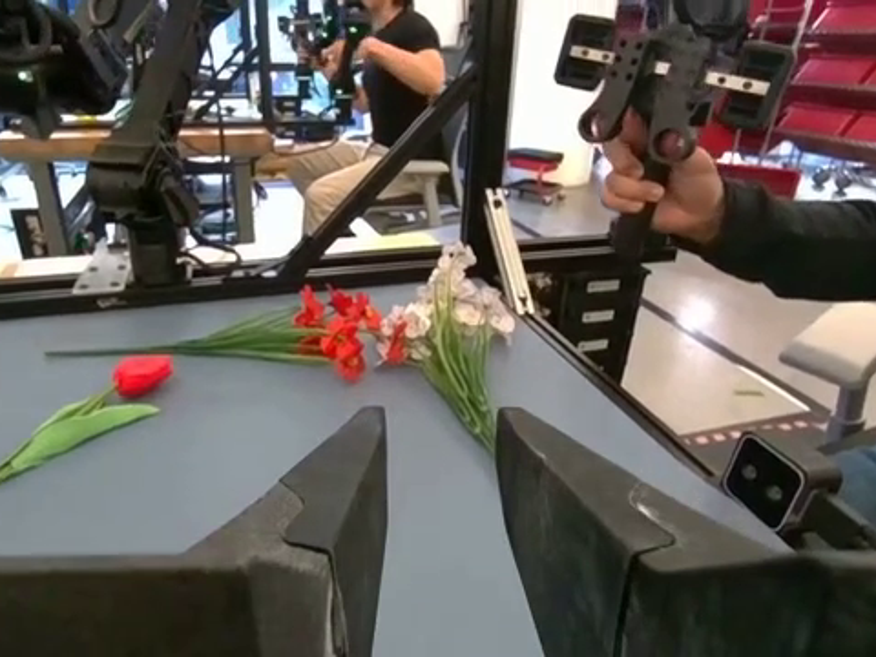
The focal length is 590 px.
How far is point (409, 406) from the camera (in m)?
0.463
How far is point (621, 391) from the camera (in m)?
0.481
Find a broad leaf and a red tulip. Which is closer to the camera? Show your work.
Broad leaf: pixel (72, 431), depth ~ 40.5 cm
Red tulip: pixel (145, 371), depth ~ 45.7 cm
Depths: 40.5 < 45.7
Closer to the camera: broad leaf
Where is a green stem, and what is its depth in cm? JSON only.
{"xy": [2, 477], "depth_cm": 37.2}
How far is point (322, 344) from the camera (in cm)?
49.2
